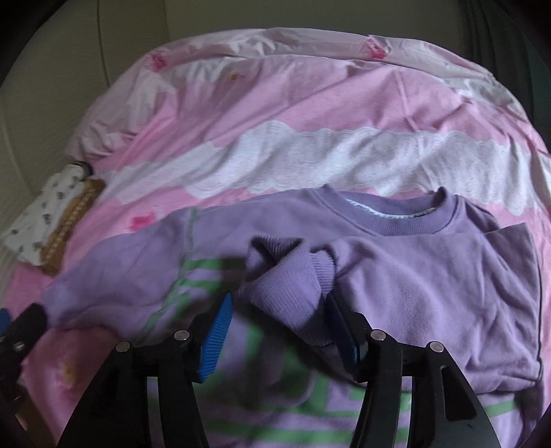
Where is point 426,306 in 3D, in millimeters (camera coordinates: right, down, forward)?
(98, 47, 111)

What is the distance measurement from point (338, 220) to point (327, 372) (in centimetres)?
12.3

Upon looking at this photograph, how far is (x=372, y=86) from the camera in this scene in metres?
0.280

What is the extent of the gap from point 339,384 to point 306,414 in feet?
0.084

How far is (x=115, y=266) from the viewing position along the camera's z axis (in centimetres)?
16.4

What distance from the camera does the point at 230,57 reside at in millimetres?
394

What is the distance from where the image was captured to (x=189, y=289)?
0.458 ft

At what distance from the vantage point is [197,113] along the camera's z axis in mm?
407

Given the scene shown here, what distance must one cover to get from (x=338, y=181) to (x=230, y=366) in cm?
21.6

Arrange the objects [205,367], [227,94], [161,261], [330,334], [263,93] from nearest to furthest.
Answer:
[205,367] < [330,334] < [161,261] < [263,93] < [227,94]

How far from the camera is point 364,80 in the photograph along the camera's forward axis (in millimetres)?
281

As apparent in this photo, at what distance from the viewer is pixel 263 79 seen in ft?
1.088

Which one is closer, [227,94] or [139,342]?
[139,342]

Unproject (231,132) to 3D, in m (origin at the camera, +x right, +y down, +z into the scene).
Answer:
(-0.078, -0.170, 0.313)

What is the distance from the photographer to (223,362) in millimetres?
106

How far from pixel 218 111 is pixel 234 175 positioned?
0.220m

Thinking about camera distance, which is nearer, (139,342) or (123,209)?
(139,342)
